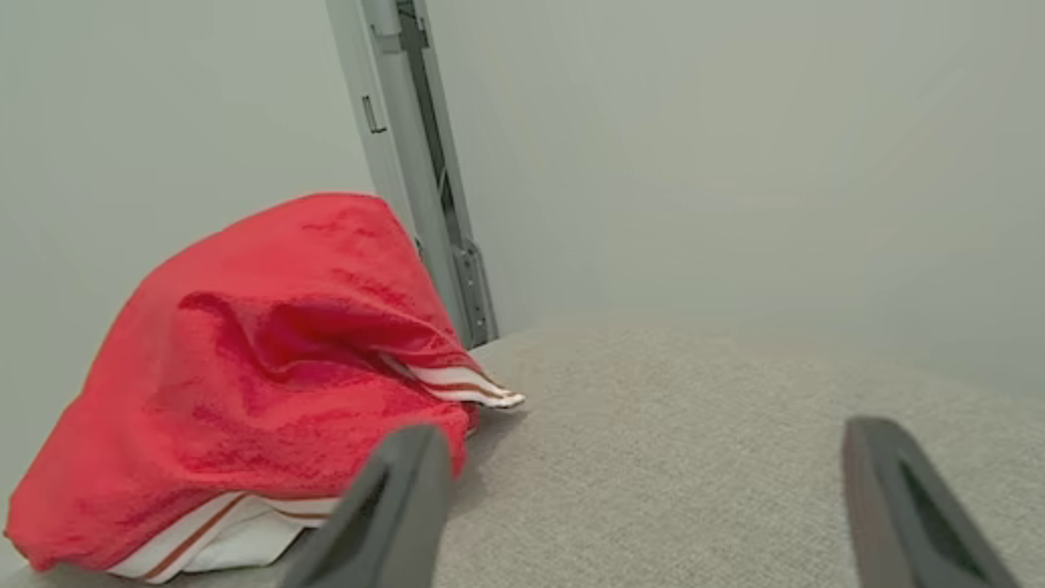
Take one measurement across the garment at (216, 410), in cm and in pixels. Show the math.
Real span ≈ 20.5 cm
Edge pixels: (9, 511), (438, 303)
Span in pixels = √((438 − 9)² + (511 − 303)²) = 477 px
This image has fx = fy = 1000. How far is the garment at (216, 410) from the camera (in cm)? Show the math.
Distance from the camera = focal length × real span ÷ span in pixels = 1000 × 20.5 ÷ 477 = 43.0 cm
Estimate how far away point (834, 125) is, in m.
0.830
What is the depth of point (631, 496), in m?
0.417
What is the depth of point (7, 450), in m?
0.821
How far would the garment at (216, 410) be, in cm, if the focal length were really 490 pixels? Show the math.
Distance from the camera = focal length × real span ÷ span in pixels = 490 × 20.5 ÷ 477 = 21.1 cm
